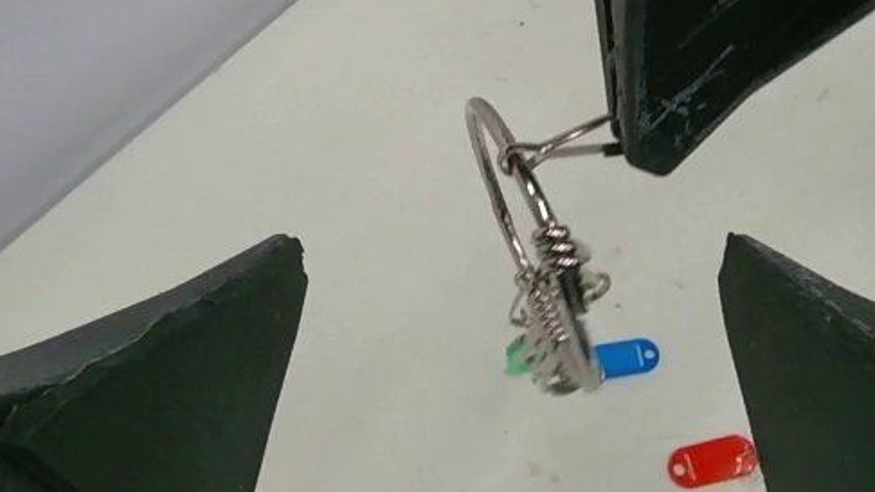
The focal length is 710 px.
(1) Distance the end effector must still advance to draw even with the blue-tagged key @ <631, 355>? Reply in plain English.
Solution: The along-axis distance from the fingertips to the blue-tagged key @ <631, 355> works out to 10.5 cm.
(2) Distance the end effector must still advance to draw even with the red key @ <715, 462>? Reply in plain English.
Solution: The along-axis distance from the fingertips to the red key @ <715, 462> works out to 4.0 cm.
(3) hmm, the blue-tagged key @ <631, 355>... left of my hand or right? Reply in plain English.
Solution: From the hand's current position, the blue-tagged key @ <631, 355> is to the right.
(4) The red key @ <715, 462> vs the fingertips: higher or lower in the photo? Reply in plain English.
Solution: The red key @ <715, 462> is lower in the photo.
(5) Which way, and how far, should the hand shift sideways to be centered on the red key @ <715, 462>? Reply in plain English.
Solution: The lateral shift required before the jaws line up with the red key @ <715, 462> is 11.0 cm right.
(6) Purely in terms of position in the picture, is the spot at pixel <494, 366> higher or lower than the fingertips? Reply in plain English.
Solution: In the picture, the spot at pixel <494, 366> appears lower than the fingertips.
